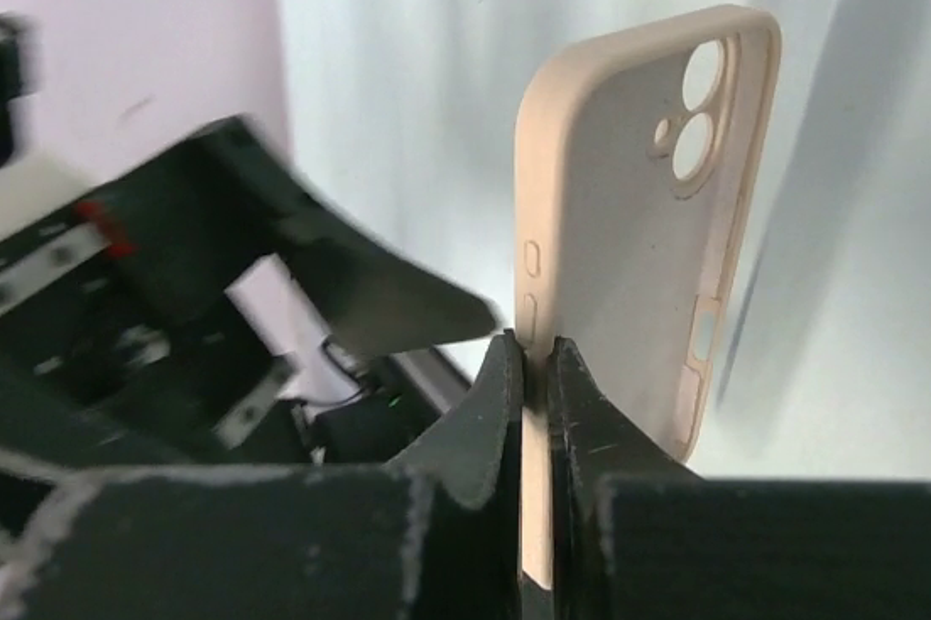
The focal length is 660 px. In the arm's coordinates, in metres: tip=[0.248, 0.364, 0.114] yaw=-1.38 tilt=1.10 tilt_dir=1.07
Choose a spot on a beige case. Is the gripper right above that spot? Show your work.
Beige case: at (629, 227)
Spot straight below the gripper: (615, 332)
Offset right in the image ≈ 0.004 m
Offset up in the image ≈ 0.027 m
Image right, in the arm's axes = (cos(yaw), sin(yaw)) = (cos(-1.38), sin(-1.38)) = (0.190, -0.982)
Image up, in the arm's axes = (-sin(yaw), cos(yaw)) = (0.982, 0.190)
Move = offset right · image right + offset up · image up = 0.004 · (0.190, -0.982) + 0.027 · (0.982, 0.190) = (0.027, 0.001) m
Target = tip + move = (0.248, 0.364) + (0.027, 0.001) = (0.275, 0.365) m
Distance to move = √(0.027² + 0.001²) = 0.027 m
Lined up (within 0.02 m)? 0.027 ≥ 0.02, so no
